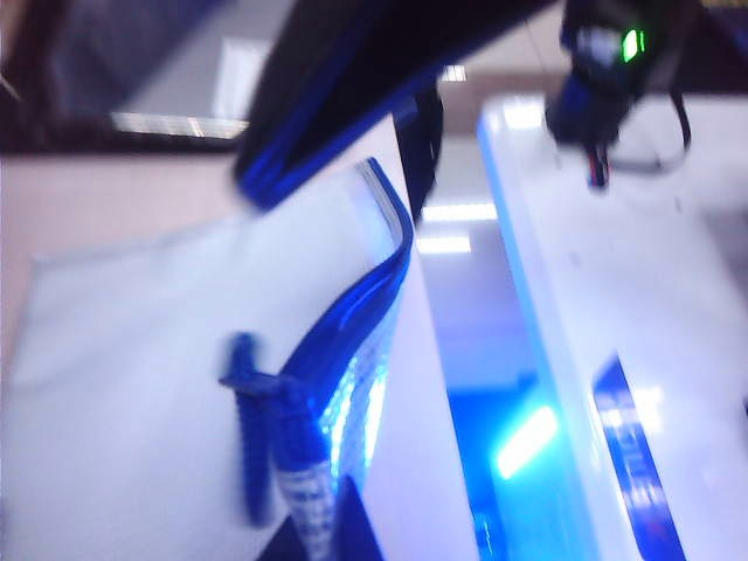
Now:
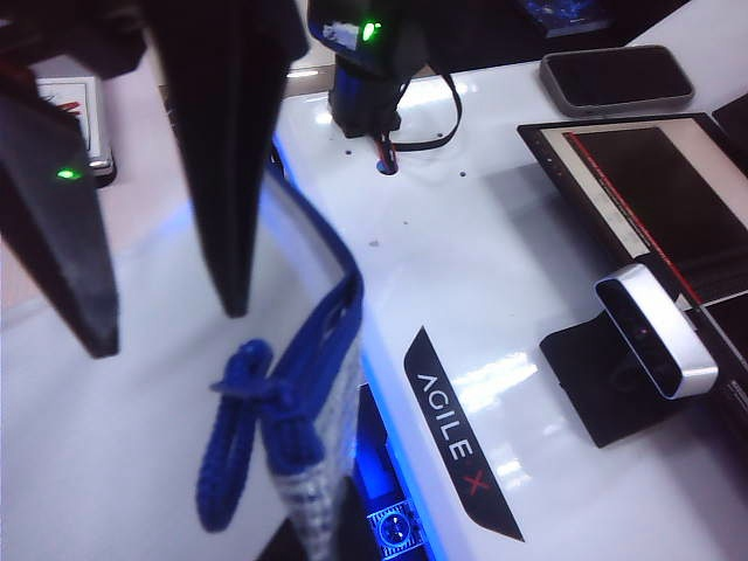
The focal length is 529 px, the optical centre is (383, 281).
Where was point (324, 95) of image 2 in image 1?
[537, 98]
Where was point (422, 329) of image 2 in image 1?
[616, 356]
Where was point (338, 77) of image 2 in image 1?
[569, 87]
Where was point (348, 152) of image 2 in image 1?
[558, 160]
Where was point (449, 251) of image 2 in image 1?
[653, 282]
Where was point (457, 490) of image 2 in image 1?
[633, 529]
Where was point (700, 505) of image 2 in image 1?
out of view
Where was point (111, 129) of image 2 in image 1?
hidden
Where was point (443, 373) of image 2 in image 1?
[633, 405]
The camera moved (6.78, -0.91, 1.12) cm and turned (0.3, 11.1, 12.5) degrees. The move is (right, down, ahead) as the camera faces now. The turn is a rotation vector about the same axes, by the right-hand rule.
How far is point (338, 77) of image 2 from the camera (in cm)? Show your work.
In image 1: (569, 87)
Lens distortion: small
With the camera's turn undone = (569, 87) rotated by (-0.3, -11.1, -12.5) degrees = (417, 74)
Disparity in x = 417 − 338 = 79 px
Pixels from centre = 417 − 383 = 34 px
Depth = (focal length × move right − pixels from centre × move ahead) / disparity = (529 × 6.78 − 34 × 1.12) / 79 = (3586.62 − 38.08) / 79 = 3548.54 / 79 = 44.9 cm
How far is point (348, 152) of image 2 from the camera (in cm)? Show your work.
In image 1: (558, 160)
Lens distortion: small
With the camera's turn undone = (558, 160) rotated by (-0.3, -11.1, -12.5) degrees = (422, 145)
Disparity in x = 422 − 348 = 74 px
Pixels from centre = 422 − 383 = 39 px
Depth = (focal length × move right − pixels from centre × move ahead) / disparity = (529 × 6.78 − 39 × 1.12) / 74 = (3586.62 − 43.68) / 74 = 3542.94 / 74 = 47.9 cm
